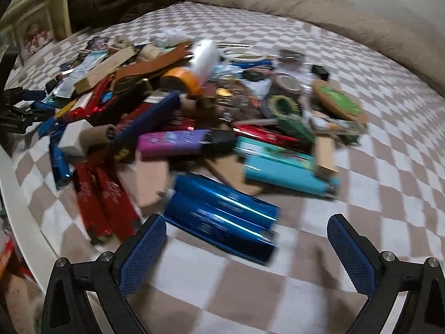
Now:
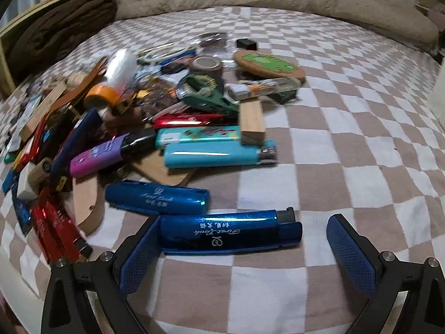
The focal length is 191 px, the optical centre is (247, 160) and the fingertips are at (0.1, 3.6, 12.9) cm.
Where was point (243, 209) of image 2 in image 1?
[304, 231]
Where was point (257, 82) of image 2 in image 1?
[334, 120]
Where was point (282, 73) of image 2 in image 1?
[350, 115]
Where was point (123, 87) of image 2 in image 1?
[203, 78]
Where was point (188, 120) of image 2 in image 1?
[266, 136]
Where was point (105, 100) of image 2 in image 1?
[185, 86]
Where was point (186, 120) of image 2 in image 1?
[264, 134]
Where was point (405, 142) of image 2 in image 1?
[431, 207]
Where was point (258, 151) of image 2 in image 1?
[325, 186]
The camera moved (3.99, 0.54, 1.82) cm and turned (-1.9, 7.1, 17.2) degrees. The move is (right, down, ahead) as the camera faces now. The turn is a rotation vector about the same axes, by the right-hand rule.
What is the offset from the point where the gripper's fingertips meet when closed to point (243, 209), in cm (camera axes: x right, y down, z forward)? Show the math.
Match in image 1: (304, 231)
Lens distortion: too large to triangulate
Depth ≈ 11.5 cm
Right of the camera = (x − centre x) × depth ÷ focal length = (243 − 247) × 11.5 ÷ 191 = -0.2 cm
Down from the camera = (y − centre y) × depth ÷ focal length = (209 − 160) × 11.5 ÷ 191 = 3.0 cm
From the fingertips = (right, down, depth) − fingertips = (-0.2, 3.0, 11.5) − (0.1, 3.6, 12.9) = (-0.3, -0.6, -1.4) cm
If I closed now, would that point be between the fingertips? yes
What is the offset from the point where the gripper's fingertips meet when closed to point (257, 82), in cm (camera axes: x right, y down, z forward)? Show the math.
Match in image 1: (334, 120)
Lens distortion: too large to triangulate
Depth ≈ 16.8 cm
Right of the camera ≈ 0.9 cm
Down from the camera ≈ -7.4 cm
From the fingertips = (right, down, depth) − fingertips = (0.9, -7.4, 16.8) − (0.1, 3.6, 12.9) = (0.8, -11.0, 3.9) cm
If I closed now, would that point be between the fingertips? no
